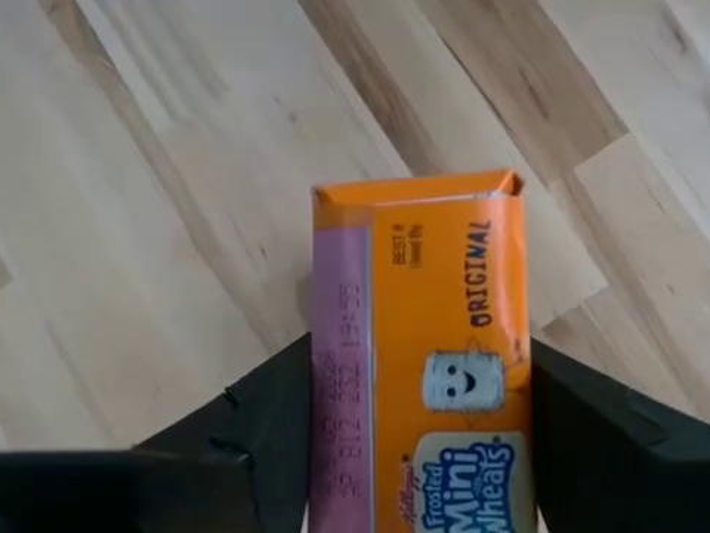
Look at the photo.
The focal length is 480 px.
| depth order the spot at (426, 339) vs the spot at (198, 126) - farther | The spot at (198, 126). |
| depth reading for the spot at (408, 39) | 215 mm. |
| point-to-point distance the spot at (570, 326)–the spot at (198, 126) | 188 mm. |
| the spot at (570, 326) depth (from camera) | 199 mm. |
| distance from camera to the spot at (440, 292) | 80 mm. |
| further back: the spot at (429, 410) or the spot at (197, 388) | The spot at (197, 388). |
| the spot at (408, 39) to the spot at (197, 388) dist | 183 mm. |
